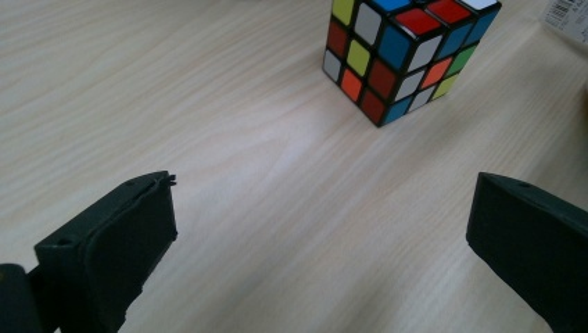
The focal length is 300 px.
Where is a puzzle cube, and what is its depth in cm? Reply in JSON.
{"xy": [405, 52], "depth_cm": 12.9}
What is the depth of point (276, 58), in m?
0.20
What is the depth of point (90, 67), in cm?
18.5
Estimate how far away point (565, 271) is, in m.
0.06
